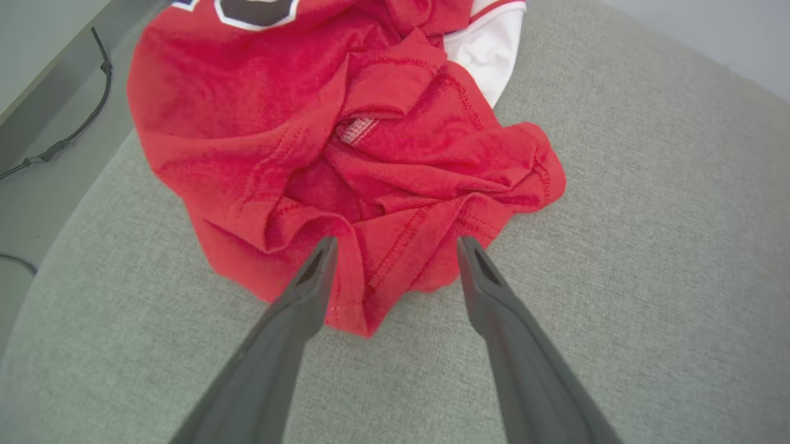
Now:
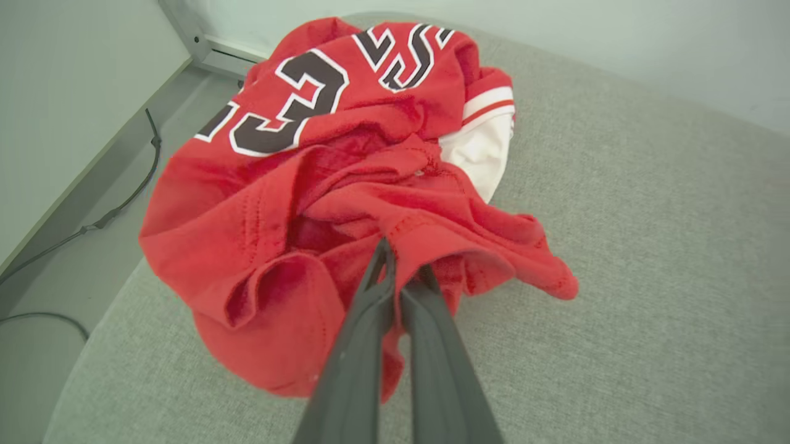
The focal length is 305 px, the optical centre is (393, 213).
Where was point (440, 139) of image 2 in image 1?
[446, 38]
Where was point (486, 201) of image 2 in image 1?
[494, 104]
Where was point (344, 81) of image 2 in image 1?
out of view
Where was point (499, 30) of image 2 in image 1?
out of view
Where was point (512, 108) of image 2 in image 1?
[524, 5]
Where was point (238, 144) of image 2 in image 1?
[226, 14]
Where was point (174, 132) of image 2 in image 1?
[128, 57]
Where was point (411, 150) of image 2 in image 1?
[422, 39]
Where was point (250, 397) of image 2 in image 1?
[246, 291]
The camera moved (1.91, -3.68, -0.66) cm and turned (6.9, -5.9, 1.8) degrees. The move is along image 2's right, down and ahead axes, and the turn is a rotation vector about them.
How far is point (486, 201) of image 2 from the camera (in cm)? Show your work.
Match in image 1: (494, 104)
Lens distortion: small
With the camera's turn undone = (494, 104) rotated by (-6.9, 5.9, -1.8) degrees = (523, 137)
Shift in y = 137 - 201 = -64 px
Pixels from centre = 137 - 213 = -76 px
Depth = (focal length * move down - pixels from centre * move ahead) / shift = (305 * (-3.68) - (-76) * (-0.66)) / (-64) = (-1122.4 - 50.16) / (-64) = -1172.56 / (-64) = 18.3 cm
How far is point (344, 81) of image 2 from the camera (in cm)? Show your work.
Match in image 1: out of view, so can't triangulate
Depth by eye: about 17.8 cm
